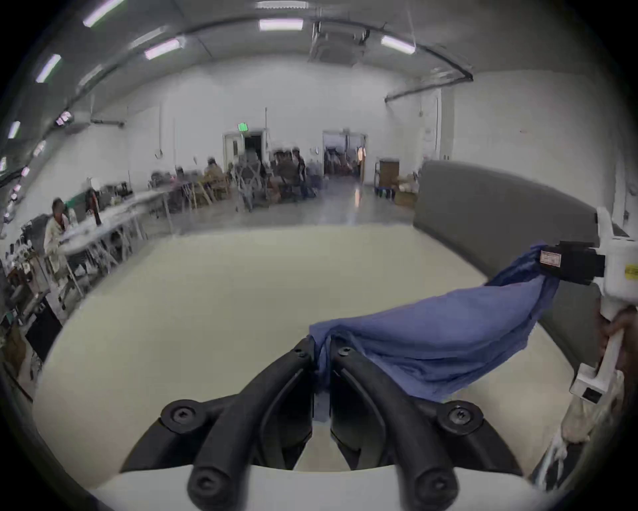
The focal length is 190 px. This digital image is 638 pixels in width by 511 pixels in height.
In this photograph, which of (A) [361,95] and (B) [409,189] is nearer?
(B) [409,189]

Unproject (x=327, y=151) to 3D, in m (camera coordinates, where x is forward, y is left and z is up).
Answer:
(6.207, -0.277, 3.813)

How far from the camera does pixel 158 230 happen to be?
8.573 feet

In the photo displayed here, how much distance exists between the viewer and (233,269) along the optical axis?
0.72m

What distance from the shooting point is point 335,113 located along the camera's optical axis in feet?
18.14

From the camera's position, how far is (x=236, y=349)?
1.301 feet

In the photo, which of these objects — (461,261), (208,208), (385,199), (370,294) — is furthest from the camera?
(385,199)

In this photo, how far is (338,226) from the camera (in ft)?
3.94

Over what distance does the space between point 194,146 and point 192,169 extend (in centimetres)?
83.2

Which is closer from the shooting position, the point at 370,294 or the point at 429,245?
the point at 370,294

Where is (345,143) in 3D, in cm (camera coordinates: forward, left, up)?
(616.1, -95.6, 417.0)

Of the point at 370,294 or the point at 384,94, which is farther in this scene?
the point at 384,94

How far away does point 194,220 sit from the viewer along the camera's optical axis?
3.03 metres

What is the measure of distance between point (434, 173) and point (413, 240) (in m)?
0.47

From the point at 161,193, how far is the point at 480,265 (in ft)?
10.22

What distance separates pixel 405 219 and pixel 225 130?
6.30 m

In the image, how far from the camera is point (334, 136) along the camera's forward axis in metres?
5.97

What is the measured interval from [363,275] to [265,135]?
666.7 cm

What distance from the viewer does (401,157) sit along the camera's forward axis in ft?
22.15

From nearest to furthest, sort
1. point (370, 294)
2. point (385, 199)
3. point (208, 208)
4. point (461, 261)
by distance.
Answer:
point (370, 294), point (461, 261), point (208, 208), point (385, 199)

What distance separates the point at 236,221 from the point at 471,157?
24.921ft

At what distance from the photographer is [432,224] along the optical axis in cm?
108.6

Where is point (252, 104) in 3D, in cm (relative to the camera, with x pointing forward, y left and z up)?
(481.5, 227.8, 514.3)
